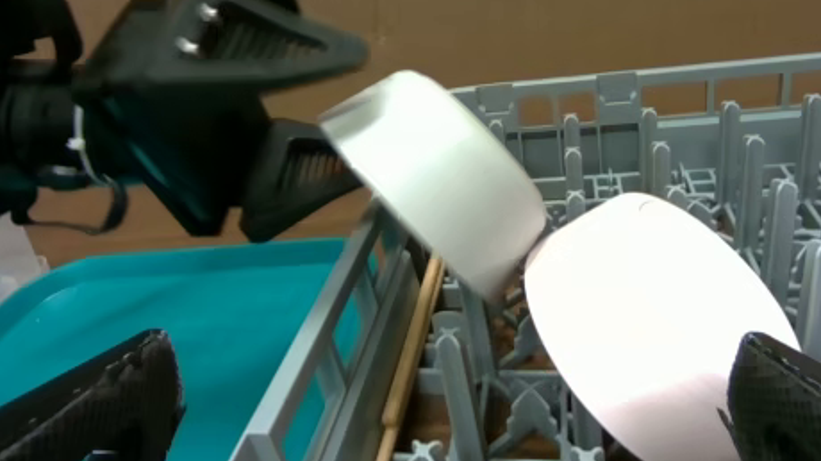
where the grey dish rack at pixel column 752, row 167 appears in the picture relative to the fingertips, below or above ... above
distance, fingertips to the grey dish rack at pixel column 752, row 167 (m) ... 0.334
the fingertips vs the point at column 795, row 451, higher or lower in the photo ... higher
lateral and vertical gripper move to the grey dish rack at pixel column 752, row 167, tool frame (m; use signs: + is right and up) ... [0.190, -0.091]
